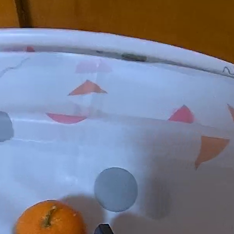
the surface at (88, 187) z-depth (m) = 0.15
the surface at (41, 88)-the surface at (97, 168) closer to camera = surface at (97, 168)
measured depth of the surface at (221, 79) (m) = 0.27
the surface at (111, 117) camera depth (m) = 0.18
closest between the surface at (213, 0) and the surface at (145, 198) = surface at (145, 198)
